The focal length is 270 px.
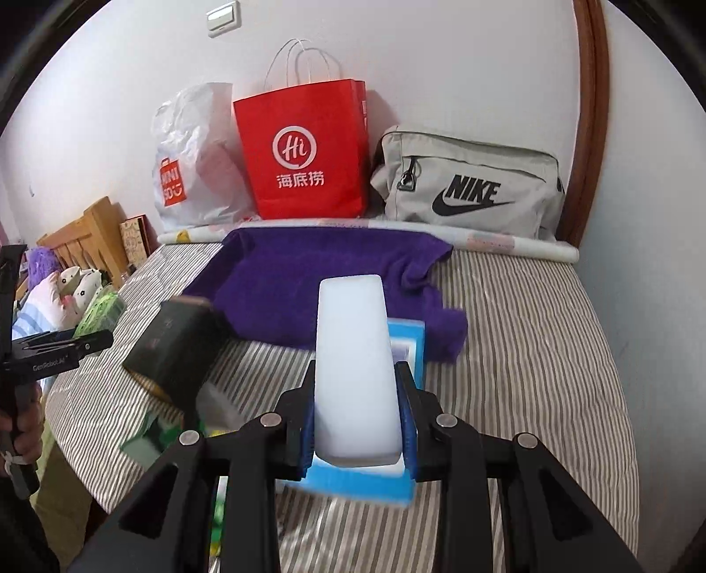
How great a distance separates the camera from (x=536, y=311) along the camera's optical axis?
31.6 centimetres

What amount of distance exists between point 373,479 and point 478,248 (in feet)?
1.245

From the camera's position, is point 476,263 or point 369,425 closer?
point 369,425

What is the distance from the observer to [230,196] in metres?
0.488

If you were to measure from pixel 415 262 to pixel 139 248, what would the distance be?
94.1 cm

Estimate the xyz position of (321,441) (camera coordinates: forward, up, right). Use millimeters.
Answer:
(86, -51, -13)

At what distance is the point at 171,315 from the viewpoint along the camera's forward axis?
0.854 feet

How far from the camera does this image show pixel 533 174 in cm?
35.7

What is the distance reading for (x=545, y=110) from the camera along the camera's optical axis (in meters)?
0.365

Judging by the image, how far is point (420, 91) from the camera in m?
0.410

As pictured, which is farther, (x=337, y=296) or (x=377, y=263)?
(x=377, y=263)

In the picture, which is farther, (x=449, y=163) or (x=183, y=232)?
(x=183, y=232)

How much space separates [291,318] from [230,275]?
0.630ft

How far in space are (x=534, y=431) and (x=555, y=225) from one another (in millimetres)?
552

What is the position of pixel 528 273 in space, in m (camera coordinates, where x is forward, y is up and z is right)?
(0.379, 0.043, 0.277)

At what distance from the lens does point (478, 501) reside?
0.148 feet

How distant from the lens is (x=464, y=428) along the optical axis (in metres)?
0.072

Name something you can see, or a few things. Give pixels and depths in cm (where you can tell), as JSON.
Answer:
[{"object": "dark box", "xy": [177, 348], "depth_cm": 22.9}, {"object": "white sponge block", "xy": [354, 366], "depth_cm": 10.3}, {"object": "blue box", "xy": [365, 483], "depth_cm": 14.2}, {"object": "green pack", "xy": [99, 310]}]
